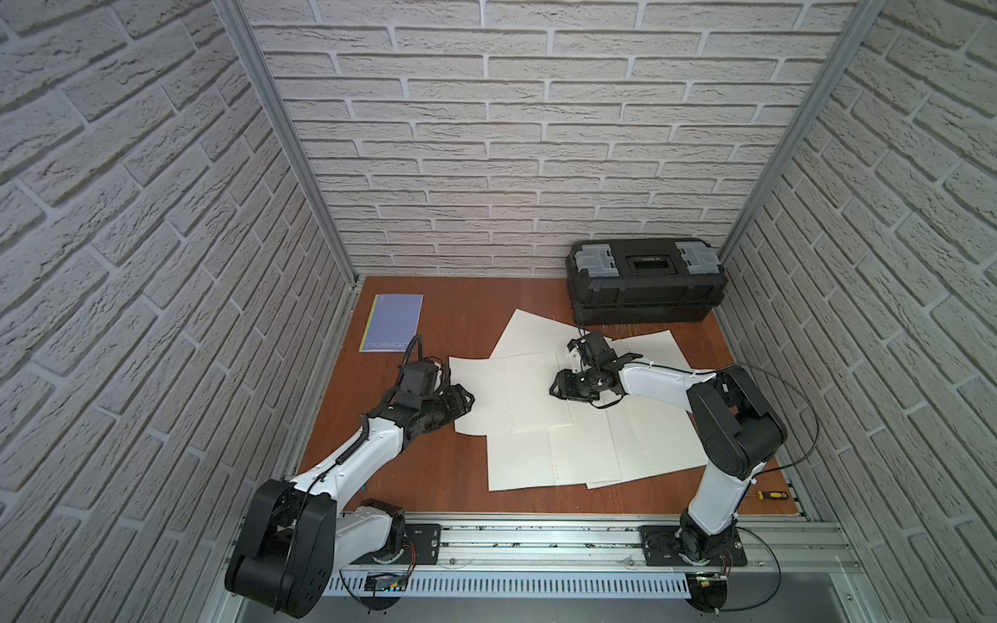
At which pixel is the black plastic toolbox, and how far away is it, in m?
(611, 281), 0.994 m
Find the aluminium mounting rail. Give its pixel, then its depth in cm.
(778, 546), 77.1 cm
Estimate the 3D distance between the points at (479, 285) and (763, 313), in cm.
81.9
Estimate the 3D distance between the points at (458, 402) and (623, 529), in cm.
43.8
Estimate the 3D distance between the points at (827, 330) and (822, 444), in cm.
25.0
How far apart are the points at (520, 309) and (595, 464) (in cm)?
49.1
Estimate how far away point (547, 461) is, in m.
0.867
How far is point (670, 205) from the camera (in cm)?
106.6
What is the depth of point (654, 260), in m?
1.035
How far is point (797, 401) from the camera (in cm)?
89.2
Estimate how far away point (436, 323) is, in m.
1.114
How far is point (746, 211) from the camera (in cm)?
104.8
